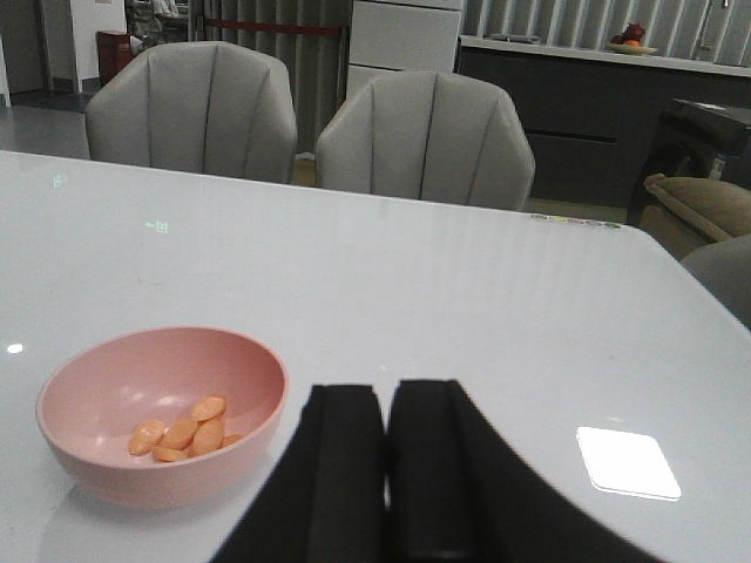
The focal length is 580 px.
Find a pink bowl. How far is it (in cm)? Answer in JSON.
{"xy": [149, 374], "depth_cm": 40.3}
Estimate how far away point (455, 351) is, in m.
0.531
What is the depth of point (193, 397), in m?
0.410
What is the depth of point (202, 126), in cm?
144.3
